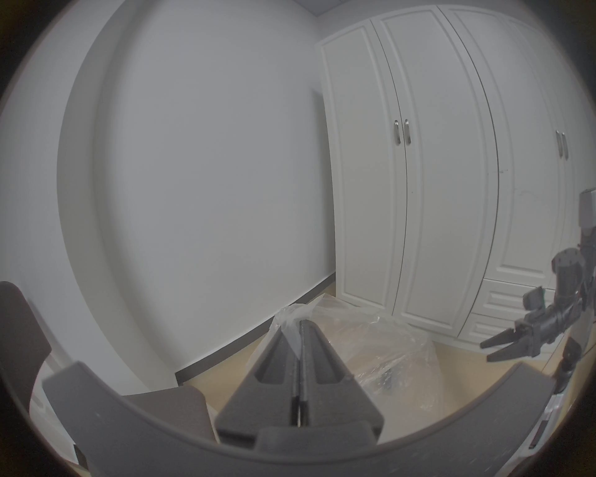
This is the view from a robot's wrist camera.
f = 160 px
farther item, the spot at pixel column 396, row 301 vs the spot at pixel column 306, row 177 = spot at pixel column 306, row 177
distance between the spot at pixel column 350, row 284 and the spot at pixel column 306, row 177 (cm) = 74.2
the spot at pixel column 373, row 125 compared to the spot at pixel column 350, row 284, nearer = spot at pixel column 373, row 125
